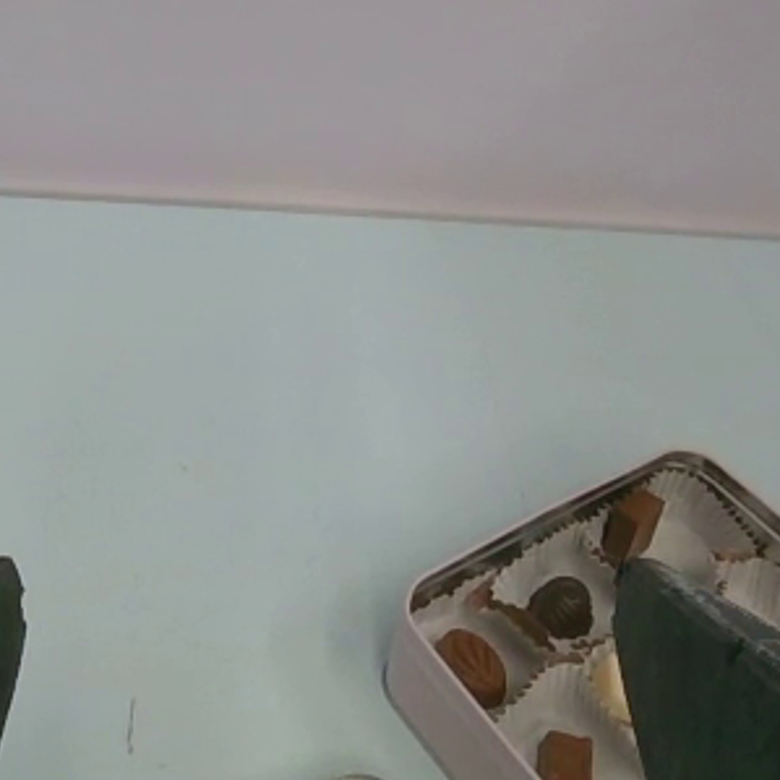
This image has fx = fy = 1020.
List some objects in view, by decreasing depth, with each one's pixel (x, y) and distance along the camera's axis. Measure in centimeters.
1. white paper candy cup: [695, 530], 48.1 cm
2. brown chocolate: [630, 528], 46.7 cm
3. white paper candy cup: [567, 551], 46.6 cm
4. brown chocolate: [562, 606], 45.4 cm
5. white paper candy cup: [523, 661], 43.1 cm
6. brown chocolate: [470, 658], 42.8 cm

